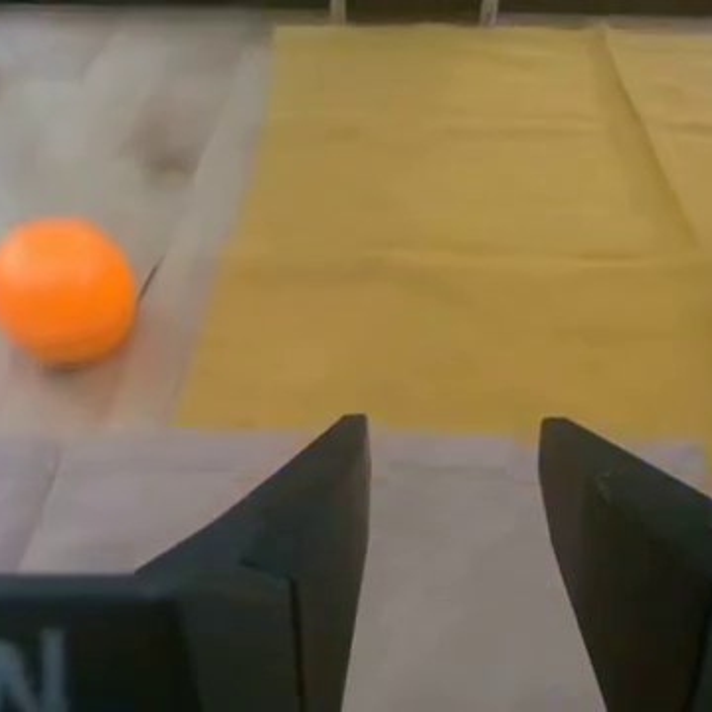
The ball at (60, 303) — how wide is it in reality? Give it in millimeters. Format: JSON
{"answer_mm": 54}
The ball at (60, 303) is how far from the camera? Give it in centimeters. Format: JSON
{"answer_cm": 23.1}
